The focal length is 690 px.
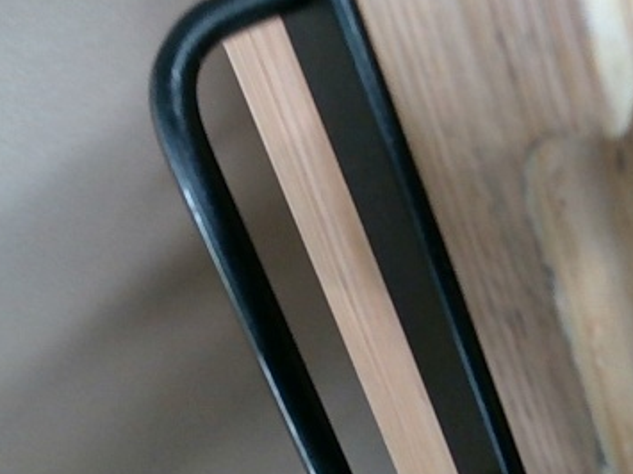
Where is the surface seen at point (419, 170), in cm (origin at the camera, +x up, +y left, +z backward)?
(1.1, -1.8, -12.1)

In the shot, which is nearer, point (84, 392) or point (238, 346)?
point (84, 392)

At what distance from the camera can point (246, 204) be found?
370 mm

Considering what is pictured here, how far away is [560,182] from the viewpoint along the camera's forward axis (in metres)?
0.09

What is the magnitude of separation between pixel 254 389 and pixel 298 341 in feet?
0.12

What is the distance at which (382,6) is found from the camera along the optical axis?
109 millimetres

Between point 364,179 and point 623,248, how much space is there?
52mm

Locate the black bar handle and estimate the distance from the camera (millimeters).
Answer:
[250,294], 121 millimeters

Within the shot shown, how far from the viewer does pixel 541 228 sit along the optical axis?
9.8 centimetres

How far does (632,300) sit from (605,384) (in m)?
0.01

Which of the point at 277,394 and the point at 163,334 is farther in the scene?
the point at 163,334

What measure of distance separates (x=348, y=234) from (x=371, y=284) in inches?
0.52

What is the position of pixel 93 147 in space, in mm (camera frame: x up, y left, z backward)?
(45, 111, -341)

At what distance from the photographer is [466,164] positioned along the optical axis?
107 millimetres

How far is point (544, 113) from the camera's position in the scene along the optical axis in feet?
0.29

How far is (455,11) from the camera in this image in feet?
0.31

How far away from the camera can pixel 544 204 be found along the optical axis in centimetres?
9.6

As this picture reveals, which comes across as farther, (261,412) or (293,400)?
(261,412)
